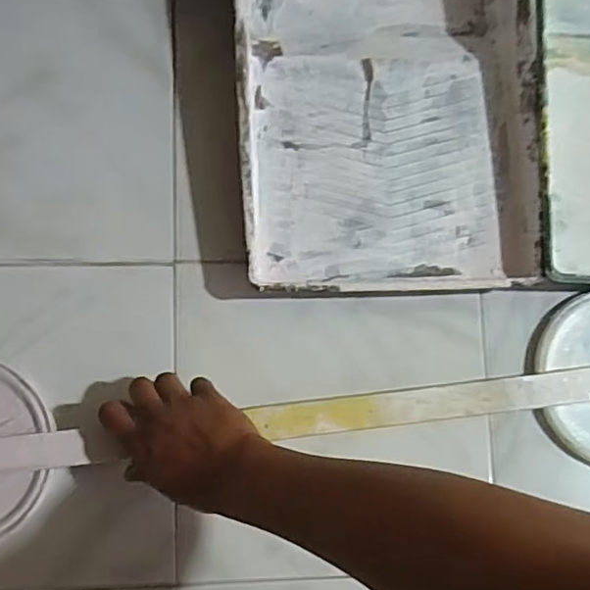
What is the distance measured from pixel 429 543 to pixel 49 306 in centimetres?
42.6

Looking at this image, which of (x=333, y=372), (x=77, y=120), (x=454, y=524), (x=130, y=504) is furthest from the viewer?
(x=77, y=120)

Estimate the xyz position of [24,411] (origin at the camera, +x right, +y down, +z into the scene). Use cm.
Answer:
(-24.2, 10.7, 55.2)

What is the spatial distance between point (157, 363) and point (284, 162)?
0.23 metres

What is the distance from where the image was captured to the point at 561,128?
2.130ft

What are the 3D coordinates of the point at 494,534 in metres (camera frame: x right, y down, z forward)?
(0.094, 0.113, 0.276)

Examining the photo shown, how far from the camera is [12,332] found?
57.6 centimetres

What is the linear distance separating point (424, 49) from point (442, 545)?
1.742 feet

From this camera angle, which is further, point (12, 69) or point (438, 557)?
point (12, 69)

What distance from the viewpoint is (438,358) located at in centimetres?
59.8

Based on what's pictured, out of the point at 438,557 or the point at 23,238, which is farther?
the point at 23,238

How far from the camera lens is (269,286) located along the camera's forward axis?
559 millimetres

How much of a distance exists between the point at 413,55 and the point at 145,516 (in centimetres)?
51.8

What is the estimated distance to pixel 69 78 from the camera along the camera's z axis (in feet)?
2.21

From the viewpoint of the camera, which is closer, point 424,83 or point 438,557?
point 438,557

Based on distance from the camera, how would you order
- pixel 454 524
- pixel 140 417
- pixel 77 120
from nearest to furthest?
pixel 454 524 → pixel 140 417 → pixel 77 120

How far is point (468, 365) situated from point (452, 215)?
0.14 meters

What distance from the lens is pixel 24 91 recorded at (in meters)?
0.67

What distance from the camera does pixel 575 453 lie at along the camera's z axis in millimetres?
576

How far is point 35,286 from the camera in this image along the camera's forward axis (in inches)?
23.23

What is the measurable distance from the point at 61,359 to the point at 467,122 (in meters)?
0.45

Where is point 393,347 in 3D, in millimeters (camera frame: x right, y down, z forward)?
(94, 54, 595)

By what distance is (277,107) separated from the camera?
64.2 cm
